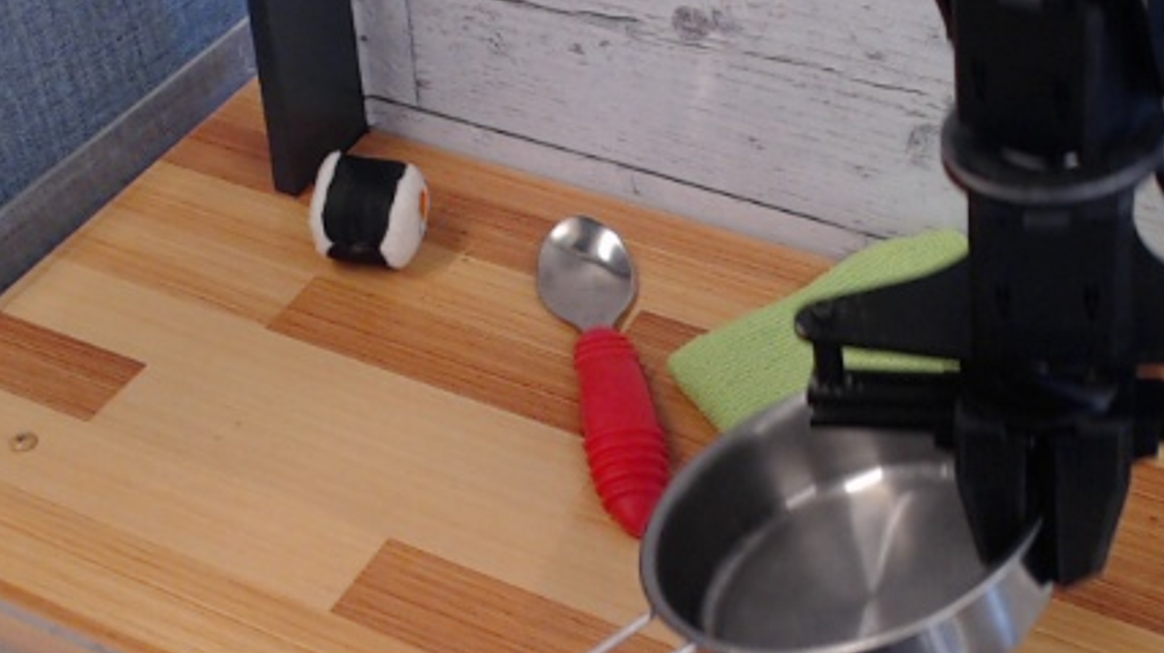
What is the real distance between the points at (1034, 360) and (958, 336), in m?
0.017
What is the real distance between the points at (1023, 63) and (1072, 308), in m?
0.053
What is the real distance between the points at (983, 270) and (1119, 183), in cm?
3.4
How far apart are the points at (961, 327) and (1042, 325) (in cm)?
2.0
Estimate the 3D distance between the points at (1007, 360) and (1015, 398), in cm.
1.9
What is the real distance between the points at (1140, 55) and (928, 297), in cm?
7.5
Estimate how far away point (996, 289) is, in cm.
31.7
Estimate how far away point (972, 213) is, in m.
0.308
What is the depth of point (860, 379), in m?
0.357
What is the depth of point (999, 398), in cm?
34.5
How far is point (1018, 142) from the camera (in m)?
0.295
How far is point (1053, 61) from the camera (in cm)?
27.9
